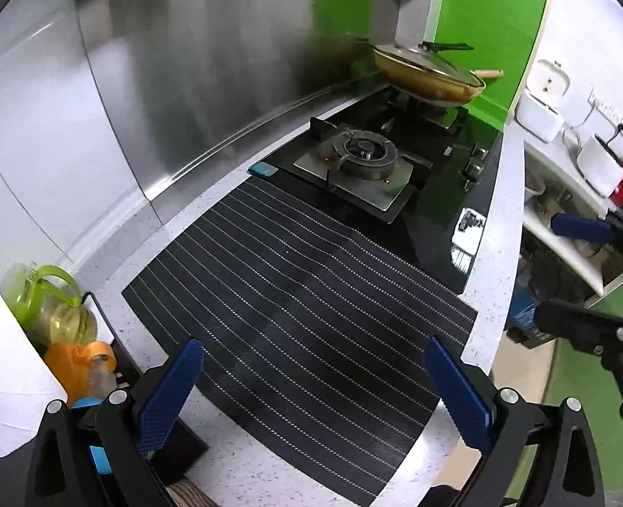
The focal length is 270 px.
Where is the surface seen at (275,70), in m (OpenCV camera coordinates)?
(-0.069, -0.349, 0.421)

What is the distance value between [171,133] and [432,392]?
50.4cm

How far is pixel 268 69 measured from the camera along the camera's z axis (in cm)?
40.6

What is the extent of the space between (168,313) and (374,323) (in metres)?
0.271

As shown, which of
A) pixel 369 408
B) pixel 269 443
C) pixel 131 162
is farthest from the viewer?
pixel 131 162

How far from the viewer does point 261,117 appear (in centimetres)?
47.2

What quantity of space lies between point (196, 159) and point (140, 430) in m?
0.433

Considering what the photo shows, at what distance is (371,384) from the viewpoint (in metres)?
0.277

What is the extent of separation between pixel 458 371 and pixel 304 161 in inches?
17.97

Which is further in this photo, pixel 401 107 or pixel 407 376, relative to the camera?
pixel 401 107

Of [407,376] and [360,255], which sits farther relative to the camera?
[360,255]

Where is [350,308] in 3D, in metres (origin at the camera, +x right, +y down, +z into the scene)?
(0.049, 0.069, 0.331)

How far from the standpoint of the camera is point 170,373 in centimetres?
7.7

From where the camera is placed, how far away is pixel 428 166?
0.496 metres

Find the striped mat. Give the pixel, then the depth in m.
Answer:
(298, 292), 0.340 m

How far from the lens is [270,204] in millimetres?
427

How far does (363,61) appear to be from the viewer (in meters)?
0.618

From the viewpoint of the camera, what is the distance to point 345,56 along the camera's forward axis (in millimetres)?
549
